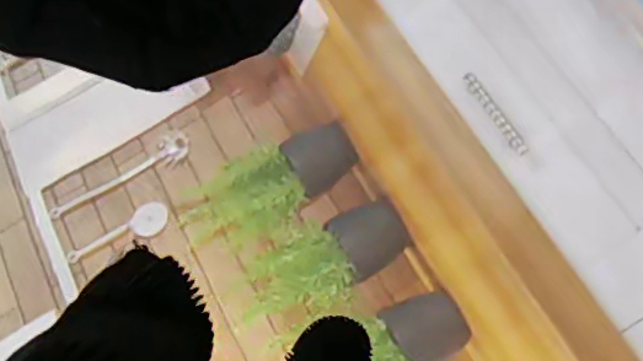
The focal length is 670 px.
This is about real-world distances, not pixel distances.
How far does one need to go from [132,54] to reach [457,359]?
1.040 feet

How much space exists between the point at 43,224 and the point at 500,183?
14.59 inches

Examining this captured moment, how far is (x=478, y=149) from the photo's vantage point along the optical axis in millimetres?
500

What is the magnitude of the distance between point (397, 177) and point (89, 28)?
33.6 cm

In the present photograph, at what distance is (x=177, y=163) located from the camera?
0.569 meters

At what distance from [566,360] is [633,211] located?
11.1 centimetres

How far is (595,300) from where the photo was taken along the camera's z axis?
1.409ft

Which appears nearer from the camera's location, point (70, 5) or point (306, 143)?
point (70, 5)

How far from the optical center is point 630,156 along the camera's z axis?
447mm

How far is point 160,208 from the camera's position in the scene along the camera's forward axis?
0.553 meters

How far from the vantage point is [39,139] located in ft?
2.032

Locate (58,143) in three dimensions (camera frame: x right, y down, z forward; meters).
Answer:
(-0.224, -0.029, 0.612)

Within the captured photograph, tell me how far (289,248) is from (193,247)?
7.7 cm

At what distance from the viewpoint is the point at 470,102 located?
20.16 inches

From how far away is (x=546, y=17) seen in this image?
499mm

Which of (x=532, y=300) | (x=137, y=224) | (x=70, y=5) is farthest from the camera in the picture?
(x=137, y=224)

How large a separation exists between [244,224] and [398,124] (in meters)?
0.142

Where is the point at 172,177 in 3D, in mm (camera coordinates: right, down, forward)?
(-119, 0, 564)

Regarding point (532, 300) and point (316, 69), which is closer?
point (532, 300)

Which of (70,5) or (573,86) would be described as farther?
(573,86)

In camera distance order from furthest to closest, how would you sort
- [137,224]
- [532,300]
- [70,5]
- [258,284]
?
[137,224] → [258,284] → [532,300] → [70,5]

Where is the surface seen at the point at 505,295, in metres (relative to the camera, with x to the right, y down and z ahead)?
(0.128, 0.079, 0.450)

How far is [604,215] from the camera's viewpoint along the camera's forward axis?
44.6 cm
